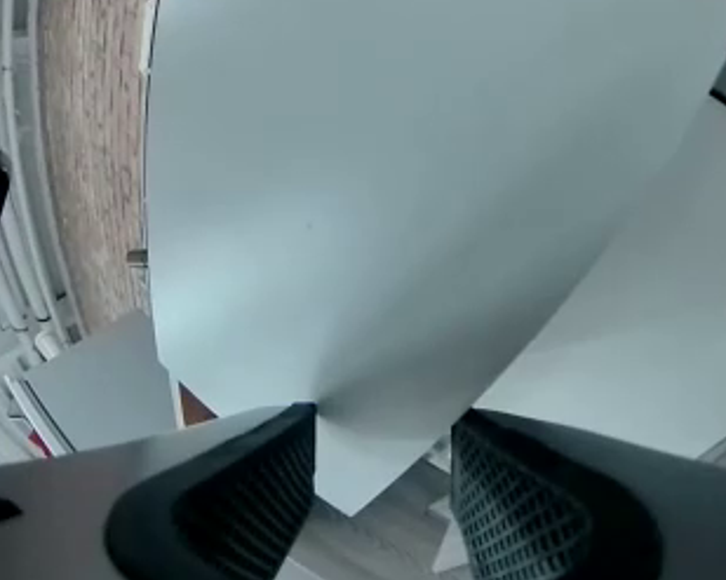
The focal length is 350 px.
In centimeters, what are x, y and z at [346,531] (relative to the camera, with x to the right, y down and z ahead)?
(-3.6, 49.2, 66.7)

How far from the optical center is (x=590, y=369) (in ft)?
0.481

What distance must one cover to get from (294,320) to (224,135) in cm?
5.7

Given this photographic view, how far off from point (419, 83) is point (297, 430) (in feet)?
0.292

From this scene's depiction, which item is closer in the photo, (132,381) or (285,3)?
(285,3)

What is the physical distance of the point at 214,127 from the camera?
0.283ft

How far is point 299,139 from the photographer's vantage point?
76 mm

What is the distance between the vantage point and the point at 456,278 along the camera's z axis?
7.5cm

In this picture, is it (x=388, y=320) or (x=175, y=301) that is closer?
(x=388, y=320)

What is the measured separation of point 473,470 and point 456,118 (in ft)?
0.280

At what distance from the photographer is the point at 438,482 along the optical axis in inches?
31.52

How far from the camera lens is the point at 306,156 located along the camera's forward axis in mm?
78

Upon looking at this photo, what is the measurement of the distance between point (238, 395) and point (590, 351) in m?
0.151

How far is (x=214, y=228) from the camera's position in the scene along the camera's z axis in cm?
10.3

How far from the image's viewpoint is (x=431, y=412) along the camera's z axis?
0.326 ft

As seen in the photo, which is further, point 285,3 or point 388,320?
point 388,320

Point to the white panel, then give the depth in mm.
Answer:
(400, 142), 66 mm

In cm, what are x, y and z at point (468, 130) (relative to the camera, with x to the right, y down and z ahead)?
(2.0, -2.9, 5.9)
